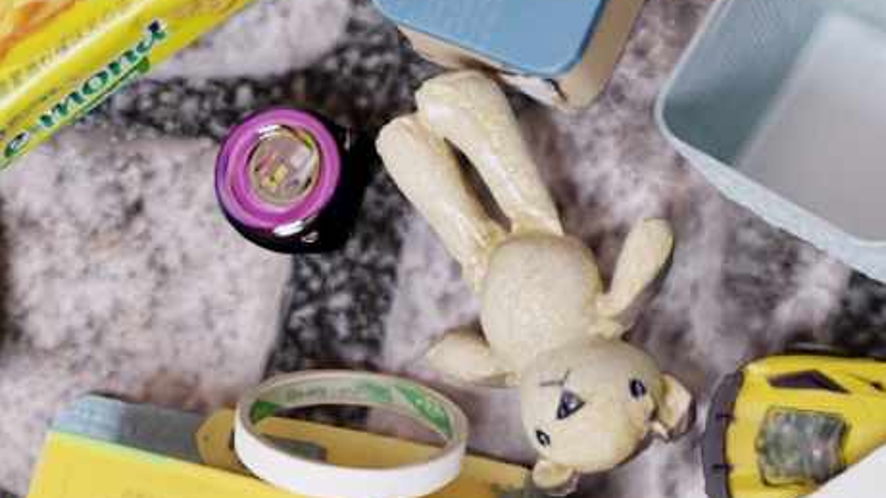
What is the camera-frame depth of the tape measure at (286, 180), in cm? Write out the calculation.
Edge pixels: (214, 180), (371, 180)
True size across the line of sight ~ 6.1 cm
Size in the image = 371 - 214 = 157 px
Focal length ~ 1760 px
Depth = focal length * true size / size in the image = 1760 * 6.1 / 157 = 68.4 cm
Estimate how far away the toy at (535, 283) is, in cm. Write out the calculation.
Edge pixels: (465, 71), (565, 495)
True size across the line of sight ~ 15.7 cm
Size in the image = sqrt((565 - 465)**2 + (495 - 71)**2) = 436 px
Depth = focal length * true size / size in the image = 1760 * 15.7 / 436 = 63.4 cm
